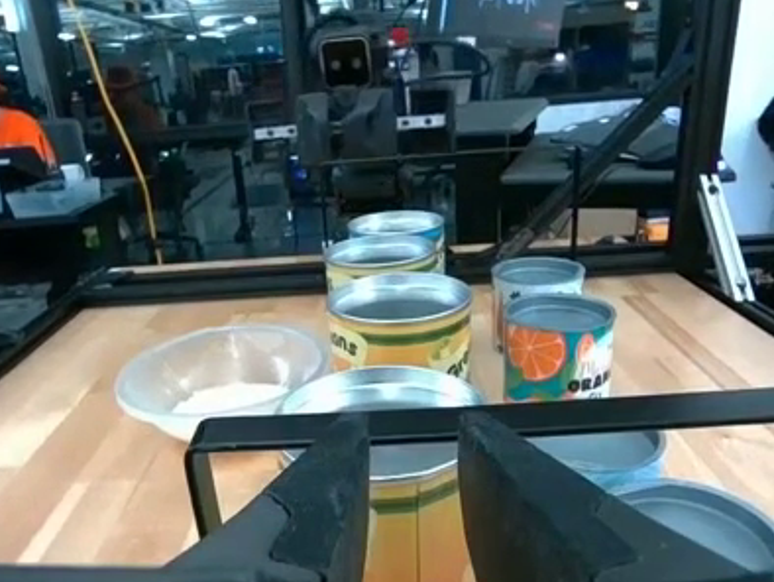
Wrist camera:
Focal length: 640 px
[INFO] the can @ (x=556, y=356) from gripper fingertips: 265 millimeters
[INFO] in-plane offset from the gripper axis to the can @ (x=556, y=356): 103 millimeters to the right, 82 millimeters down
